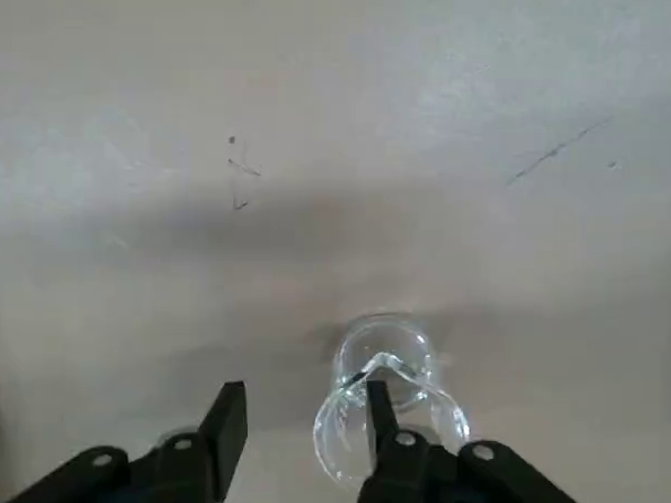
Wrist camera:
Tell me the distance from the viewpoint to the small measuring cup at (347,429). 0.20 m.
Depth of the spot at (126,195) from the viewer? 0.19 m.
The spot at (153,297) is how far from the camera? 0.20 m.
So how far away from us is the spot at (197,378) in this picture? 0.21 m.
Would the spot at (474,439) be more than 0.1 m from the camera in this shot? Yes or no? Yes.
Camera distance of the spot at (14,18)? 0.18 m.
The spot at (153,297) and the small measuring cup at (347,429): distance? 0.11 m.
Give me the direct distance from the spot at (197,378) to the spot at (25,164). 0.13 m.
